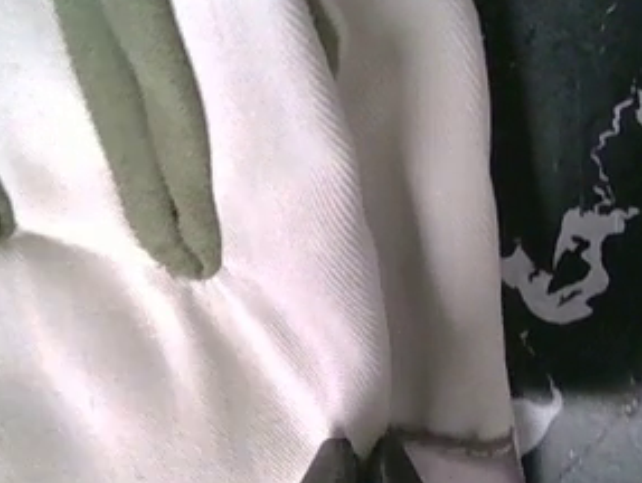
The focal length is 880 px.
Operator: I want the one farther from the camera, pixel (631, 63) or pixel (72, 434). Return JSON.
Robot: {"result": "pixel (72, 434)"}
Operator: Quick one: depth of pixel (146, 86)? I need it in cm. Return JSON.
Robot: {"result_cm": 12.7}
Operator: How far off is pixel (231, 314) from whoever took this picture? I need it in cm. Return JSON.
Robot: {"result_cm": 13.8}
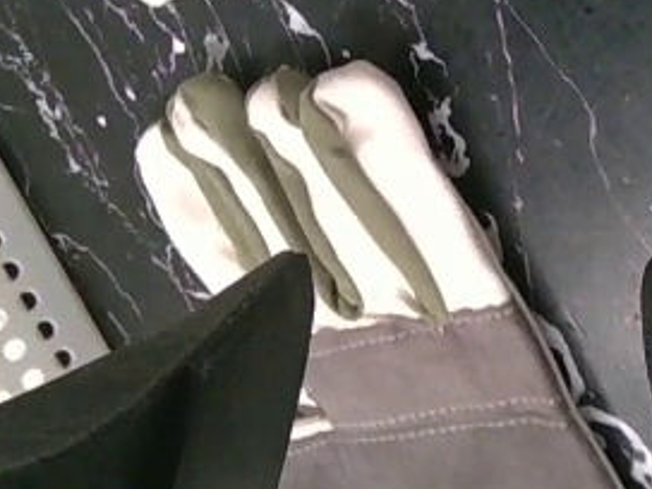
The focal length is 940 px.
Operator: I want the one farther from the camera, pixel (157, 214) or pixel (602, 152). Return JSON.
Robot: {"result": "pixel (157, 214)"}
Operator: Quick one: depth of pixel (296, 77)? I need it in cm. Return JSON.
Robot: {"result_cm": 27.4}
Operator: How far off is pixel (104, 49) from whoever took this picture? I need it in cm. Return JSON.
Robot: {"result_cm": 35.0}
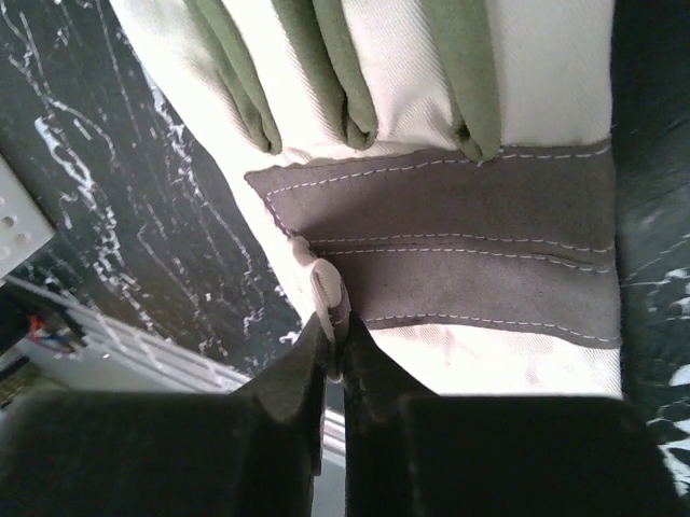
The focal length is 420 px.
Operator: I want the one farther from the camera, pixel (646, 175) or pixel (539, 294). Return JSON.
Robot: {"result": "pixel (539, 294)"}
Operator: Quick one: depth of pixel (659, 42)? I need it in cm. Return JSON.
Robot: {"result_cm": 8.8}
Operator: How far off is pixel (45, 325) from whoever took this picture? I need it in cm. Return JSON.
Robot: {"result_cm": 48.4}
